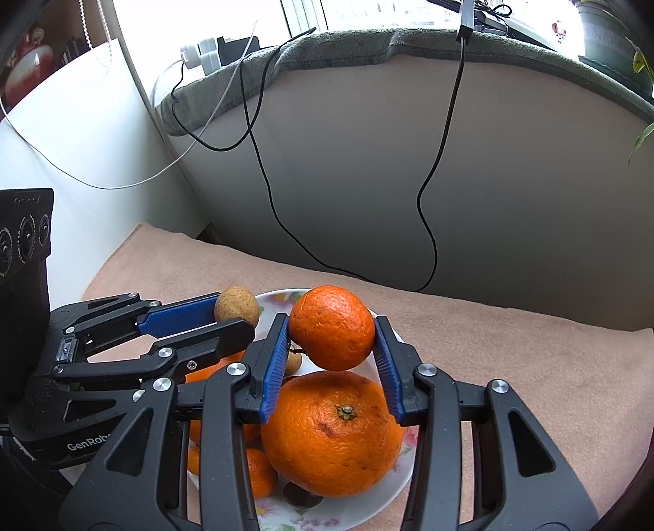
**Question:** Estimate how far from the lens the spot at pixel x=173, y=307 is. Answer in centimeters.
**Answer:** 12.4 cm.

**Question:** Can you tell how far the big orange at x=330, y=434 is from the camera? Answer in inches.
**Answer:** The big orange at x=330, y=434 sits about 3.3 in away.

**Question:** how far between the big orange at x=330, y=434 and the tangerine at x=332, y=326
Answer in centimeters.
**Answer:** That's roughly 4.7 cm.

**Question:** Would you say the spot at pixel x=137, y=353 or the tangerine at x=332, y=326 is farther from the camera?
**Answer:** The spot at pixel x=137, y=353, it's more distant.

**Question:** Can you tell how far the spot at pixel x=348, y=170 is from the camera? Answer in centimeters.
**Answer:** 28.9 cm or so.

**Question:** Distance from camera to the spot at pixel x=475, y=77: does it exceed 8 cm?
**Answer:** yes

